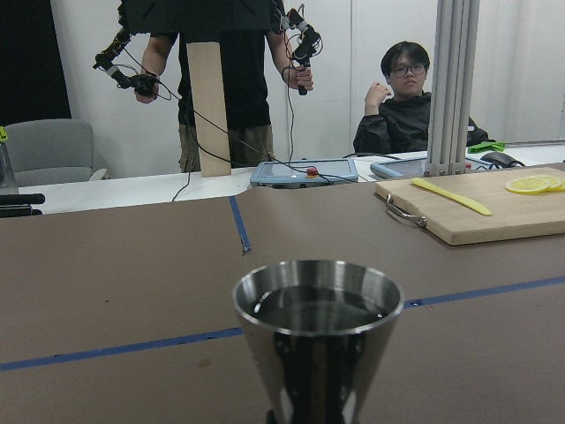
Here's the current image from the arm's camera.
> Which one is deeper in the image, the surface at <528, 385> or the surface at <362, 69>?
the surface at <362, 69>
> Which one is deeper in the image, the surface at <3, 167> or the surface at <108, 254>?
the surface at <3, 167>
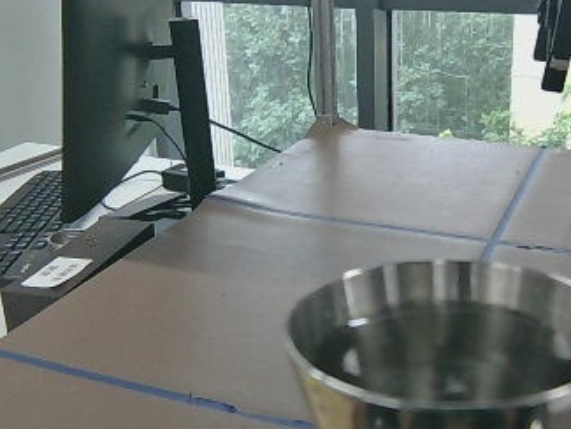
> Which one is deeper in the image, the surface at <116, 208> or the surface at <461, 211>?
the surface at <116, 208>
> Which one is deeper in the image, the surface at <30, 213> or the surface at <475, 227>?
the surface at <30, 213>
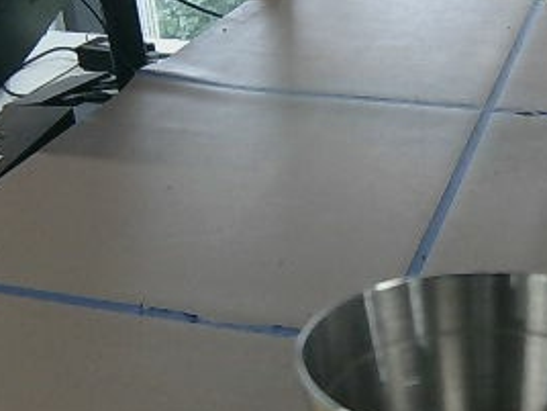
> Which one is deeper in the image, the surface at <94, 162> or the surface at <478, 17>?
the surface at <478, 17>
> Which one is deeper in the image, the surface at <64, 123> or the surface at <209, 223>?
the surface at <64, 123>
